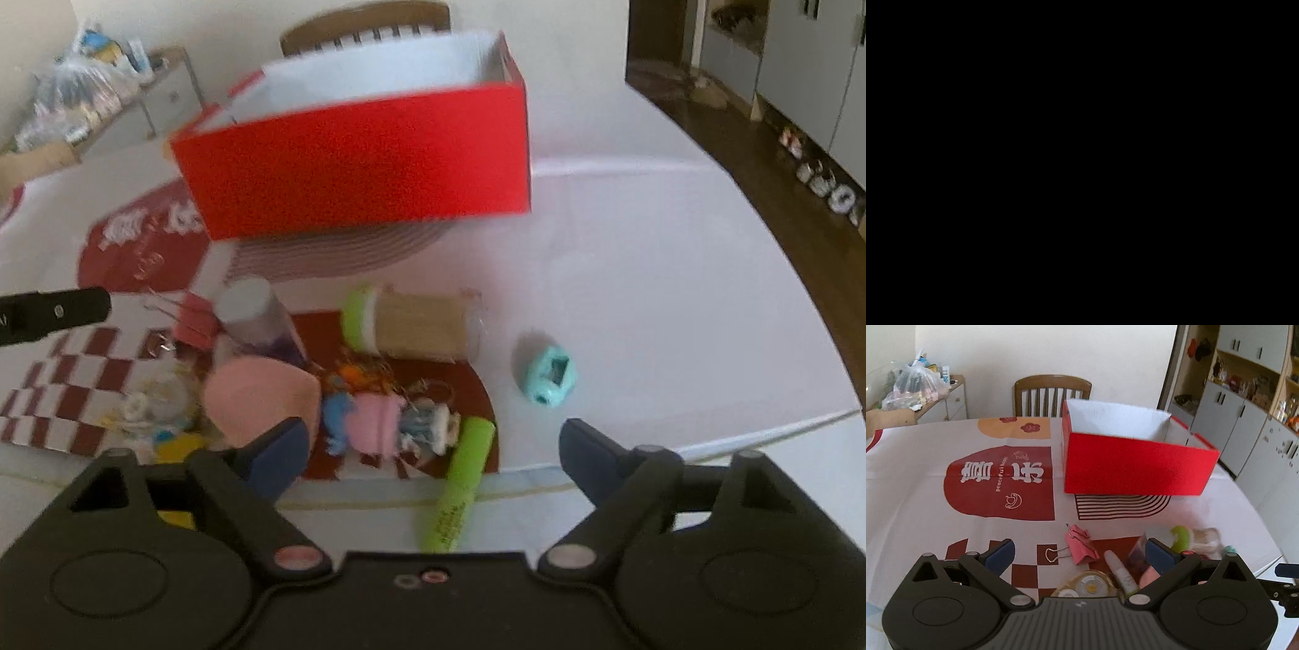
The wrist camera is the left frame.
I'd like to know the width of the teal sharpener at <548, 372>. Give it in cm.
Answer:
about 2.8 centimeters
